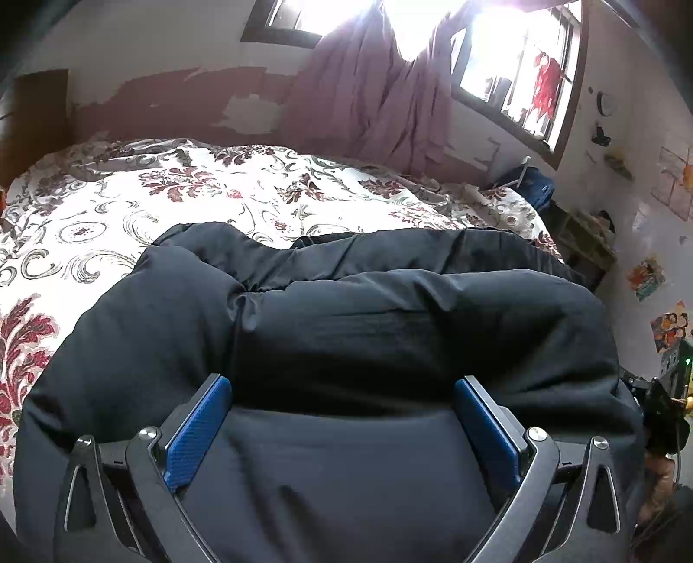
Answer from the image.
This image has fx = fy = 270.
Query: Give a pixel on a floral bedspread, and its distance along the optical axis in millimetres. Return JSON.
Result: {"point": [130, 208], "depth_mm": 234}
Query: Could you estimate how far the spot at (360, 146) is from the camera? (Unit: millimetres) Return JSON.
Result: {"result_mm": 965}
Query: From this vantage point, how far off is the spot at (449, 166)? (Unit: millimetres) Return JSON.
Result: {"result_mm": 1073}
